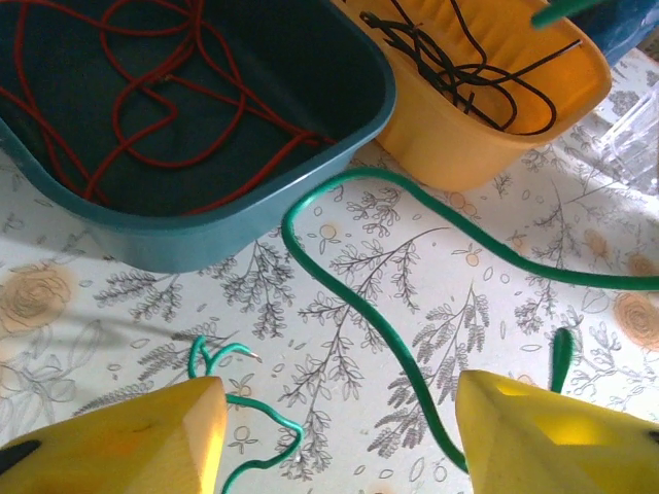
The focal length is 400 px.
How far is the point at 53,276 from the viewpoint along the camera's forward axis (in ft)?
0.568

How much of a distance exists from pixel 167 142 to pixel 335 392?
0.513 feet

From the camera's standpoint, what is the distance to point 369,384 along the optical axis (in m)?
0.188

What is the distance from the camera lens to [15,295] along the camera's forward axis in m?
0.166

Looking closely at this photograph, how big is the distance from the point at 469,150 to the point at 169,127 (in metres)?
0.163

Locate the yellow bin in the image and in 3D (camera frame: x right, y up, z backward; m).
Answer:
(484, 139), at (0.075, 0.053, -0.197)

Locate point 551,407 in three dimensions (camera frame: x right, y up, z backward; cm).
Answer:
(3.9, -2.9, -7.1)

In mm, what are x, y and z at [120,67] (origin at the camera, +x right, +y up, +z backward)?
(-122, 103, -228)

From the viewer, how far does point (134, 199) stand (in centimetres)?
19.5

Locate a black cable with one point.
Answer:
(455,70)

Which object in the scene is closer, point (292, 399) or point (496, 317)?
point (292, 399)

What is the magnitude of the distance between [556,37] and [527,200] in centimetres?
11.6

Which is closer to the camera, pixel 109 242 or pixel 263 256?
pixel 109 242

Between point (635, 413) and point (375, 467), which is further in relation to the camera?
point (635, 413)

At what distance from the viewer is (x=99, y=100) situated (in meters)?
0.217

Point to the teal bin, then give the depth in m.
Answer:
[207,232], 0.139 m

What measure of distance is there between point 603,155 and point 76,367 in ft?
1.269

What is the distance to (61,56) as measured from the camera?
0.730ft

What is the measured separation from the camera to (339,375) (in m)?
0.187

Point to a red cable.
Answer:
(170, 110)

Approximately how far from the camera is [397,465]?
17.5cm
